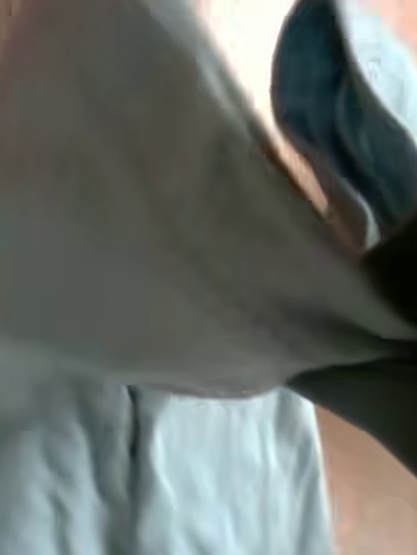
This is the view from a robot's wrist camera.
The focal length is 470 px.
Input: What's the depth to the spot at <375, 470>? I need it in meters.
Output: 0.291 meters
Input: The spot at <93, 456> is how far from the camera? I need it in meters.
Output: 0.211 meters
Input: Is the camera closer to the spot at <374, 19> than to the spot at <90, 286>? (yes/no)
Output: no
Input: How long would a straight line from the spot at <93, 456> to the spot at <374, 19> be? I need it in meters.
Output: 0.281 meters
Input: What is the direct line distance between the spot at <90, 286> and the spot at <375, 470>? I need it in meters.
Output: 0.216 meters
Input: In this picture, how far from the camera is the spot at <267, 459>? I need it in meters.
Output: 0.251 meters
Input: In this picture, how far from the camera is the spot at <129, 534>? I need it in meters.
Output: 0.214 meters
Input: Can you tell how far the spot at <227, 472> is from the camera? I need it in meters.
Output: 0.239 meters
